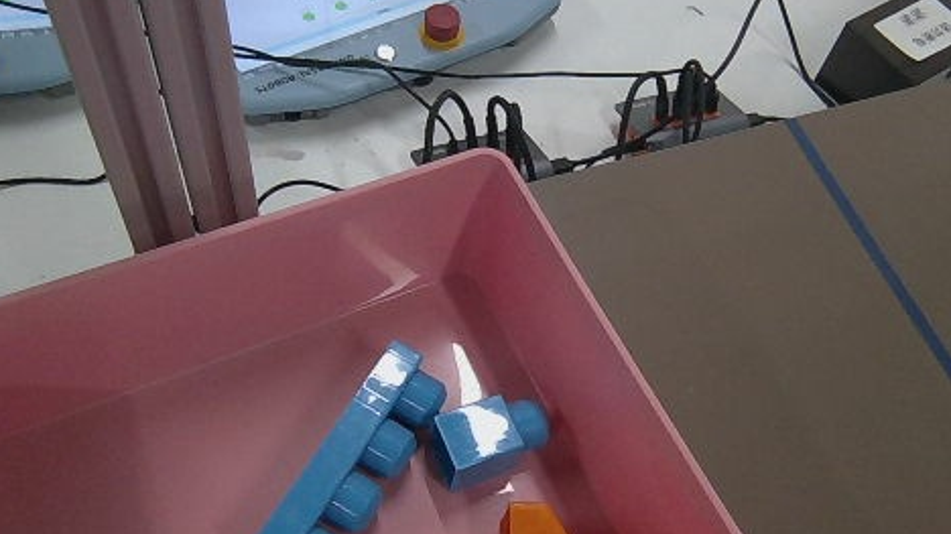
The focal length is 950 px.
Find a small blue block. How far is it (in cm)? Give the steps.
Position in the image: (478, 439)
Opposite edges: (436, 456), (546, 420)
Span in the image = √((546 − 436)² + (456 − 420)²) = 116 px
Actual span ≈ 5.9 cm
Depth = focal length × actual span / span in the image = 950 × 5.9 / 116 = 48.3 cm
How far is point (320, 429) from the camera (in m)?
0.496
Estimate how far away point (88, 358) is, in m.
0.453
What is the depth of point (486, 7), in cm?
78.5
